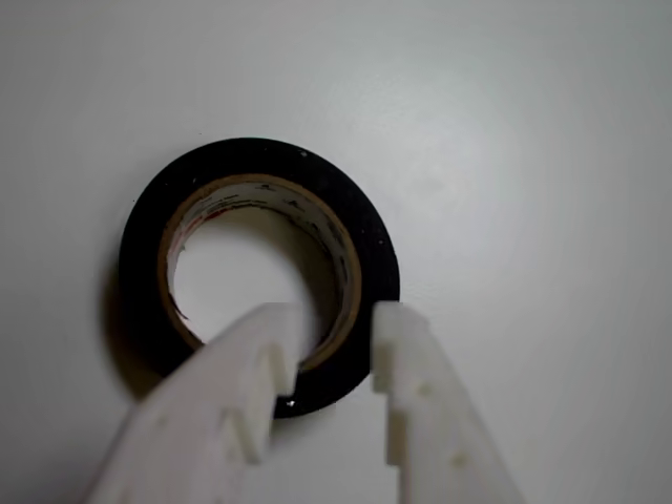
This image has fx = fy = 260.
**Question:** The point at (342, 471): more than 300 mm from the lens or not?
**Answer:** No.

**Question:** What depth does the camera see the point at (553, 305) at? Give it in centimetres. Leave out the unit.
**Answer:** 19.2

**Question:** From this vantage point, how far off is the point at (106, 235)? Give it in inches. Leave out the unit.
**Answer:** 6.0

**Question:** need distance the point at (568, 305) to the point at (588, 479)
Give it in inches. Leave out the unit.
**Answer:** 5.0

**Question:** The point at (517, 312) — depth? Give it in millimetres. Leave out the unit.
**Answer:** 187

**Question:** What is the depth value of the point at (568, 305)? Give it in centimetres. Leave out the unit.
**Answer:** 19.4

